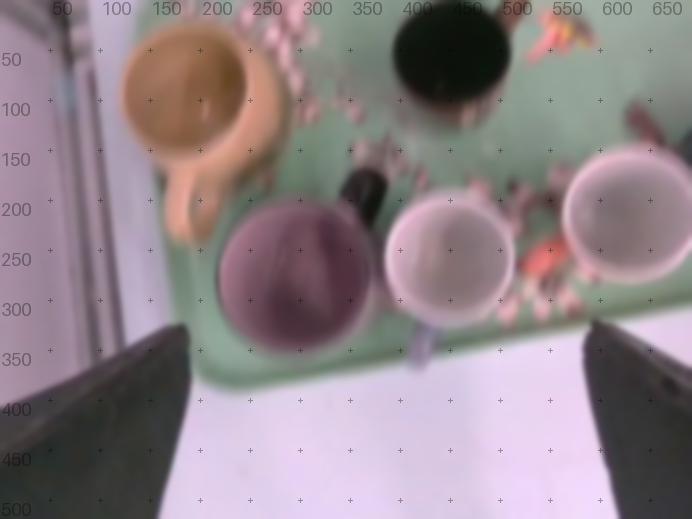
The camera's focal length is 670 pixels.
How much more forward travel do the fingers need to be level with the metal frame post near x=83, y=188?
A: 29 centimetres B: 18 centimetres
A
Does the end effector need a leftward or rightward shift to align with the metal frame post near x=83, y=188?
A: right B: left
B
